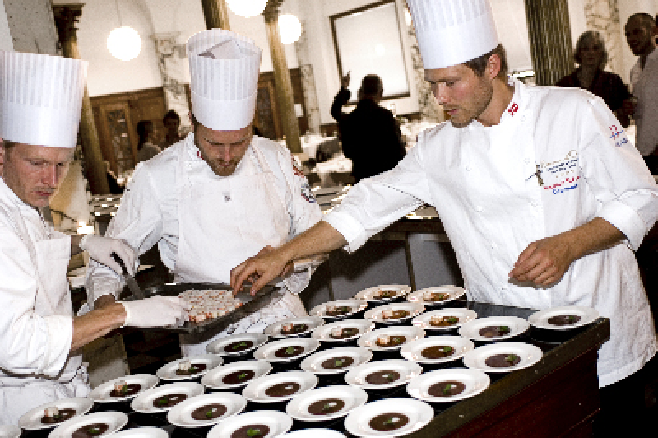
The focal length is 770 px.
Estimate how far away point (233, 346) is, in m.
2.329
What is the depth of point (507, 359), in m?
1.891
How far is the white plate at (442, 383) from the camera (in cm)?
182.1
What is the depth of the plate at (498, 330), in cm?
211.6
